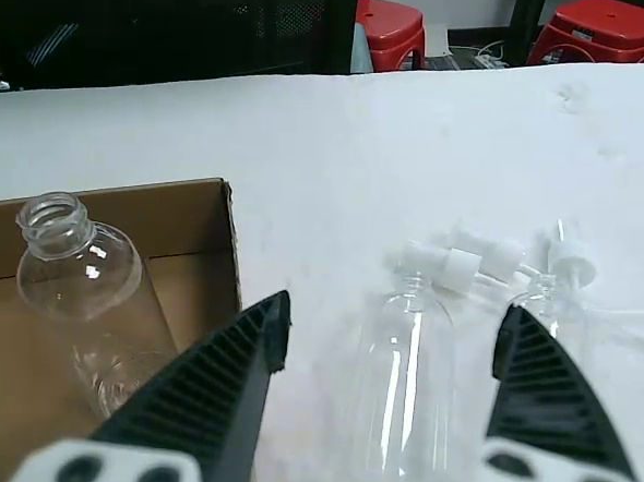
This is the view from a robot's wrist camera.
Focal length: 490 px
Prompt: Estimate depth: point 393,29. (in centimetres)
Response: 148.0 cm

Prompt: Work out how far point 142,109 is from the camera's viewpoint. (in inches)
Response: 17.6 in

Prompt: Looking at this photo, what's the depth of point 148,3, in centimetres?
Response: 54.1 cm

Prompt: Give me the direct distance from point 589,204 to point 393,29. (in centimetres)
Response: 127.1 cm

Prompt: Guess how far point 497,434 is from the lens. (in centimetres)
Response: 8.2 cm

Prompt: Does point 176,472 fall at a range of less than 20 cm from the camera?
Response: yes

